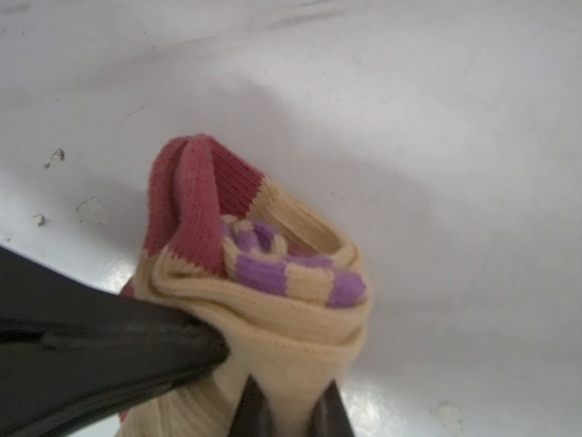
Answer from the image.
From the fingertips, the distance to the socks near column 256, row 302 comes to 2.9 centimeters.
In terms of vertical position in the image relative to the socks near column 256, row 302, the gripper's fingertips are further down.
